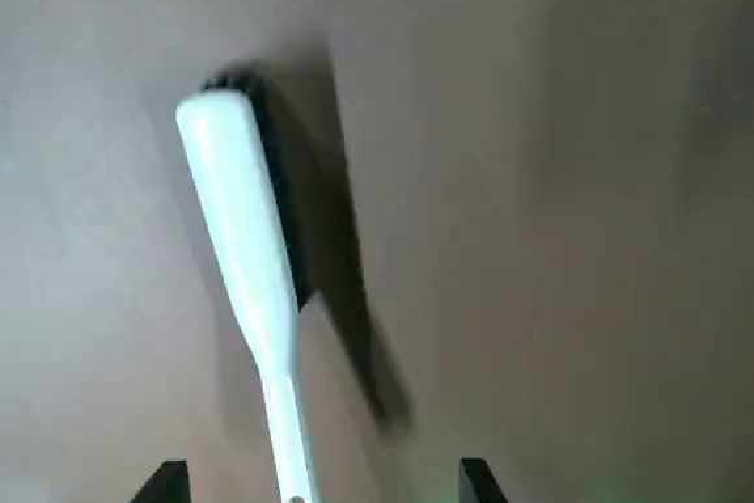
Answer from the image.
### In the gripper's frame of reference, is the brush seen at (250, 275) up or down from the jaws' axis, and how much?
Up 4.9 cm

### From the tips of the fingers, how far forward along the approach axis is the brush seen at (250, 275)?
12.1 cm

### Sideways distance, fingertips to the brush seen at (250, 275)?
Left 4.8 cm

